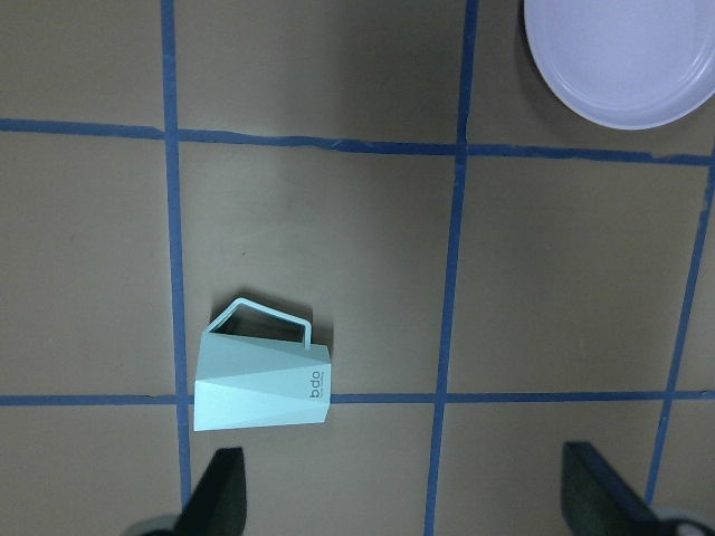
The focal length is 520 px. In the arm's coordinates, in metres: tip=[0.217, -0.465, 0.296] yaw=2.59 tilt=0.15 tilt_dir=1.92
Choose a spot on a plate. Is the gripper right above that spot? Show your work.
Plate: at (629, 64)
Where the gripper would land: (335, 264)
Gap right in the picture ≈ 0.257 m
Gap up in the picture ≈ 0.166 m
Picture right, in the arm's axes = (cos(yaw), sin(yaw)) = (cos(2.59), sin(2.59)) = (-0.852, 0.524)
Picture up, in the arm's axes = (-sin(yaw), cos(yaw)) = (-0.524, -0.852)
Move = gap right * picture right + gap up * picture up = 0.257 * (-0.852, 0.524) + 0.166 * (-0.524, -0.852) = (-0.306, -0.007) m
Target = tip + move = (0.217, -0.465) + (-0.306, -0.007) = (-0.089, -0.472) m
Distance to move = sqrt((-0.306)^2 + (-0.007)^2) = 0.306 m
Lined up (within 0.02 m)? 0.306 >= 0.02, so no
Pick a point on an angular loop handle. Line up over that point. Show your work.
Angular loop handle: at (239, 302)
Where the gripper would land: (335, 264)
Gap right in the picture ≈ -0.083 m
Gap up in the picture ≈ -0.025 m
Picture right, in the arm's axes = (cos(yaw), sin(yaw)) = (cos(2.59), sin(2.59)) = (-0.852, 0.524)
Picture up, in the arm's axes = (-sin(yaw), cos(yaw)) = (-0.524, -0.852)
Move = gap right * picture right + gap up * picture up = -0.083 * (-0.852, 0.524) + (-0.025) * (-0.524, -0.852) = (0.084, -0.022) m
Target = tip + move = (0.217, -0.465) + (0.084, -0.022) = (0.301, -0.487) m
Distance to move = sqrt(0.084^2 + (-0.022)^2) = 0.087 m
Lined up to begin with (within 0.02 m)? 0.087 >= 0.02, so no
